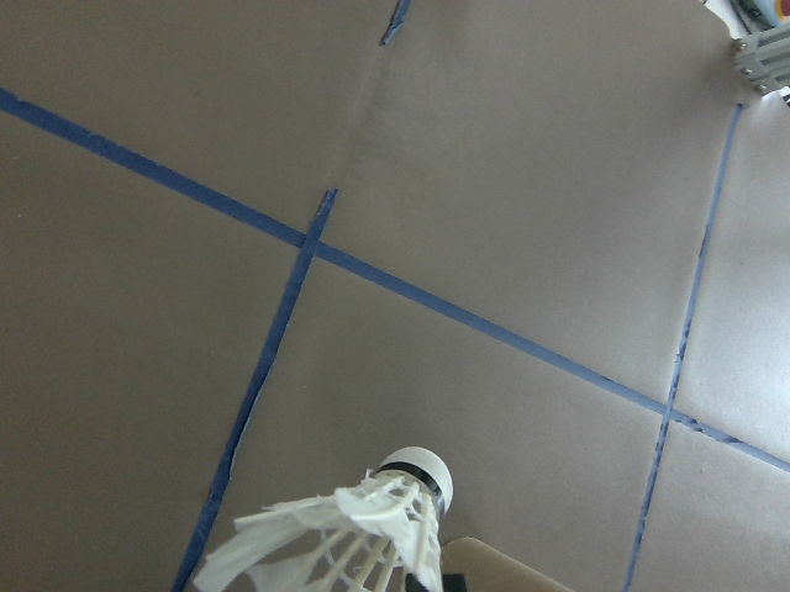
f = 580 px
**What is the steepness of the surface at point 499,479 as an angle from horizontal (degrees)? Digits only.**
0

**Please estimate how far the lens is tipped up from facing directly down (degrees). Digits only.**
31

